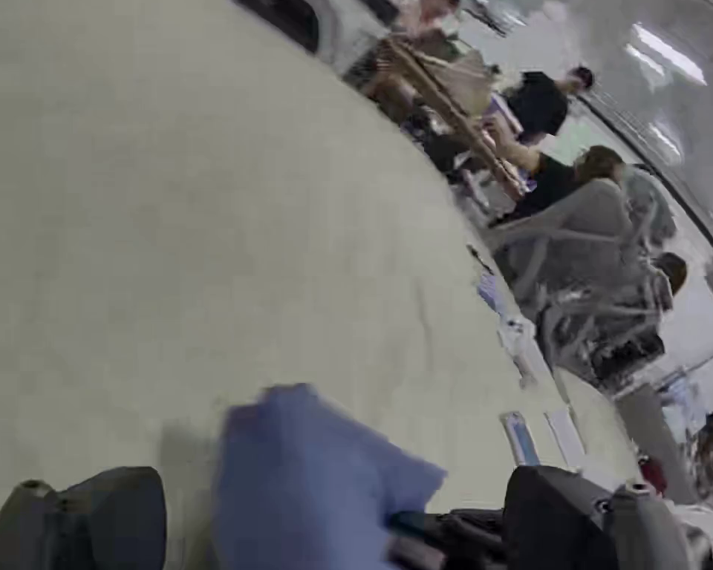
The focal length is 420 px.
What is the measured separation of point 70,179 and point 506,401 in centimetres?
60.2

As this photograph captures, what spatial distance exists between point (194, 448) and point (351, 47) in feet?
4.70

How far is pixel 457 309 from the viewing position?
2.107 feet

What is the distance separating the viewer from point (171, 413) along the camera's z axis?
0.19m

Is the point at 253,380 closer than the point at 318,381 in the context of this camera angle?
Yes

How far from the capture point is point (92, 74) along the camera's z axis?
0.907 ft

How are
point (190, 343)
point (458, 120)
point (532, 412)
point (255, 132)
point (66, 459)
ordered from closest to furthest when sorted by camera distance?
point (66, 459), point (190, 343), point (255, 132), point (532, 412), point (458, 120)

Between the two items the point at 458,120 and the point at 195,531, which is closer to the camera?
the point at 195,531

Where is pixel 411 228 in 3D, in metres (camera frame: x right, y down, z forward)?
(0.090, -0.093, 0.689)

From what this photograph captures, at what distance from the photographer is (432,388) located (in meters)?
0.43

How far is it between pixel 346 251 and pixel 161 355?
0.28m

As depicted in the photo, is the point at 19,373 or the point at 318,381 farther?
the point at 318,381

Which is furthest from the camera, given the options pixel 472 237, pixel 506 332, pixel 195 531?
pixel 472 237

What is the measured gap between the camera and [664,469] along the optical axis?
2.52 metres

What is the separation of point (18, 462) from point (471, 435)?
424mm

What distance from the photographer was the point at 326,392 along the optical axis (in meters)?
0.30

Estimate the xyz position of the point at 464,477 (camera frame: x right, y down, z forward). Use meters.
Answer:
(0.107, 0.188, 0.380)

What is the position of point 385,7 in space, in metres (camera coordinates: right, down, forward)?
(0.108, -0.927, 1.216)

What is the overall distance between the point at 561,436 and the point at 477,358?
1.053 feet

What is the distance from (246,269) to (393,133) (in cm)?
95.9

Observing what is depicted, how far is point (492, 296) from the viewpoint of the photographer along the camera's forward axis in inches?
33.21

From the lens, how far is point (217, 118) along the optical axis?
0.40 m

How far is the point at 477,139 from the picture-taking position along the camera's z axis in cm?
170.2
